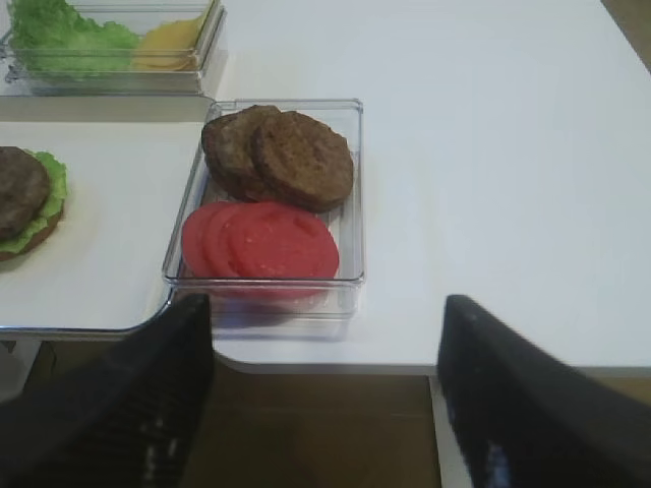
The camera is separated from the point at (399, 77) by 542 mm.
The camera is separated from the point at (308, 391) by 1115 mm.
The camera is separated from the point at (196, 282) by 322 mm.
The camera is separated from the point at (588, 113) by 495 mm.
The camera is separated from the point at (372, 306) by 362 mm.
